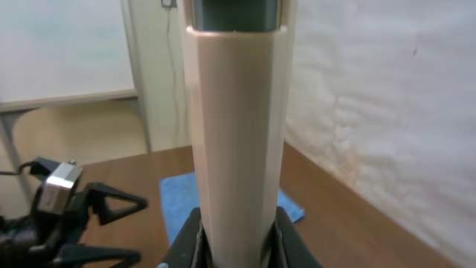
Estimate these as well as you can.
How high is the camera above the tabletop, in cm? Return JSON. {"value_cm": 42.0}
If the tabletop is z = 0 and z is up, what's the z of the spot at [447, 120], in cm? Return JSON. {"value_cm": 25.3}
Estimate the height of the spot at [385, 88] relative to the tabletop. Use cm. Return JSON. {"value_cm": 28.4}
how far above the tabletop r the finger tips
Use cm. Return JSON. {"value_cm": 35.1}
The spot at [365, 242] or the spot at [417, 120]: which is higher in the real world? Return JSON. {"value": "spot at [417, 120]"}
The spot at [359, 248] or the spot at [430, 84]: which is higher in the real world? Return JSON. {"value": "spot at [430, 84]"}
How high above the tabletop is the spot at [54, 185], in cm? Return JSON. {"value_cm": 26.7}
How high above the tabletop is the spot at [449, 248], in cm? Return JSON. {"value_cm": 1.8}
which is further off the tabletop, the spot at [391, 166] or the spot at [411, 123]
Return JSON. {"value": "spot at [411, 123]"}
